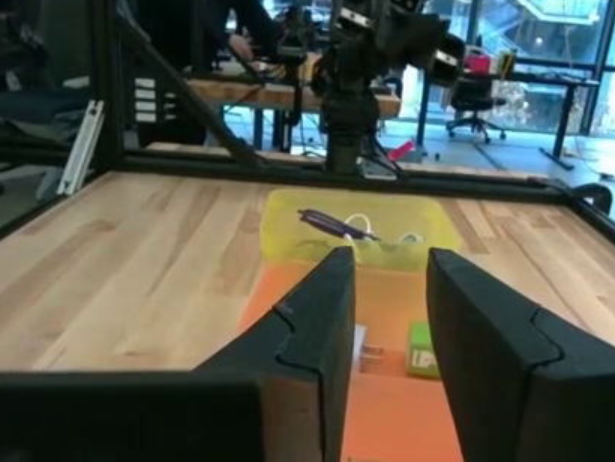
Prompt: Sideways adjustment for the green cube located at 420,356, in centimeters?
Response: 4.1 cm to the right.

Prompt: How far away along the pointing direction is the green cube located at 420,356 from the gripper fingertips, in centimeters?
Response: 20.4 cm.

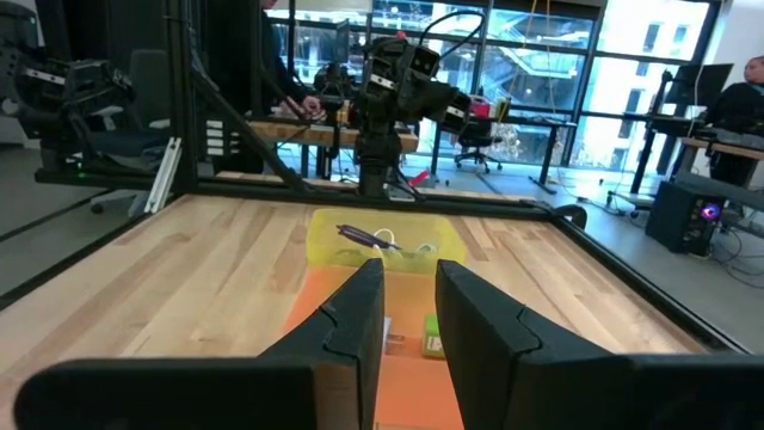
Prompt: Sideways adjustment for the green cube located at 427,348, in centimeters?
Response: 3.5 cm to the right.

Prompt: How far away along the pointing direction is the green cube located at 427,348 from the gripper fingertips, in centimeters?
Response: 20.5 cm.

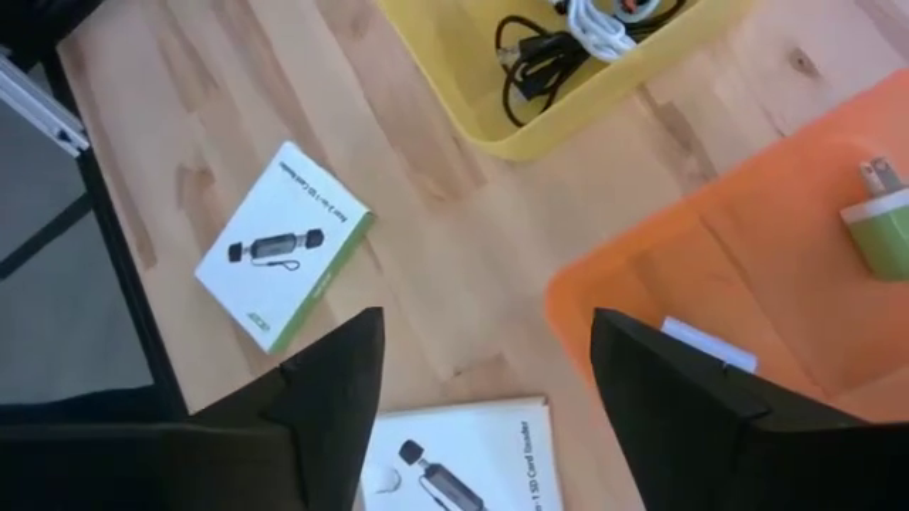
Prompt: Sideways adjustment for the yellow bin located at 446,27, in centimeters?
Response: 1.4 cm to the left.

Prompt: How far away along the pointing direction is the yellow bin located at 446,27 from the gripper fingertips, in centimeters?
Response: 24.2 cm.

